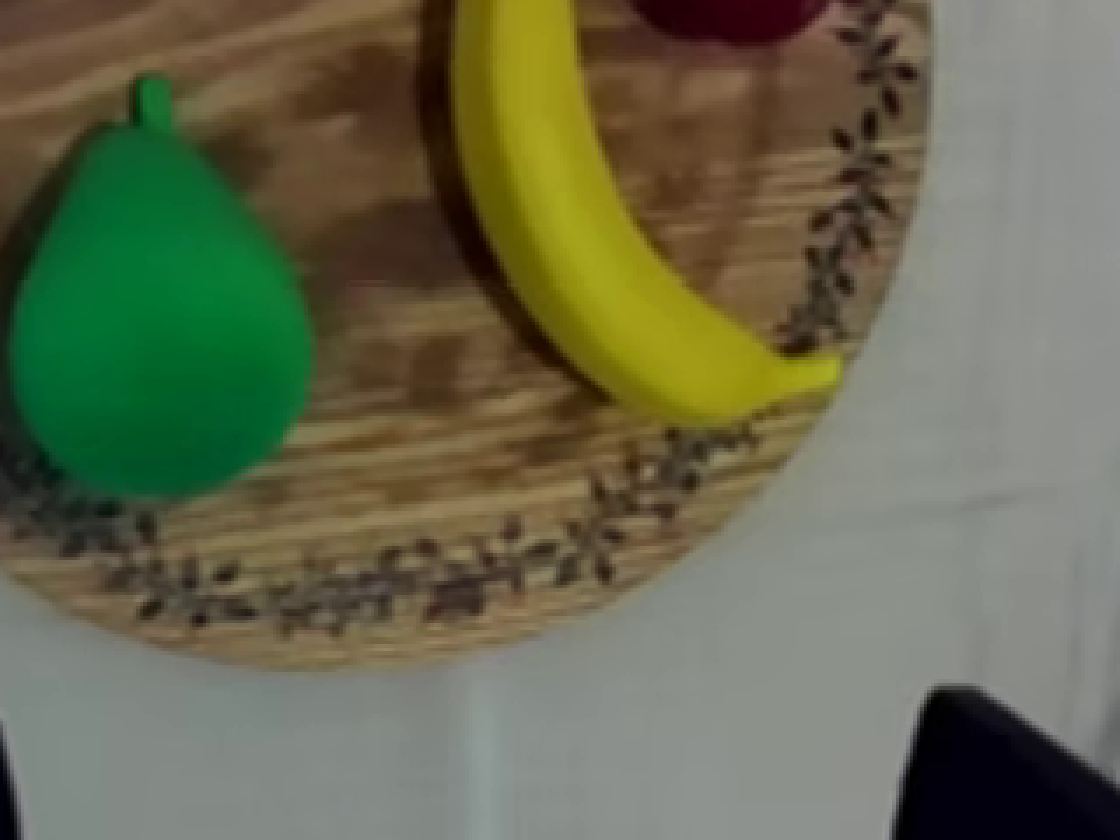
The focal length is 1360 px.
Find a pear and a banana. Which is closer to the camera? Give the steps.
Pear: pixel (162, 327), depth ≈ 29.9 cm
Banana: pixel (645, 334), depth ≈ 35.6 cm
Compare the depths: 29.9 < 35.6
Closer to the camera: pear
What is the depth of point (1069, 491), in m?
0.462
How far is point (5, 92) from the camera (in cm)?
32.2
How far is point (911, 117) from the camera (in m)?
0.403
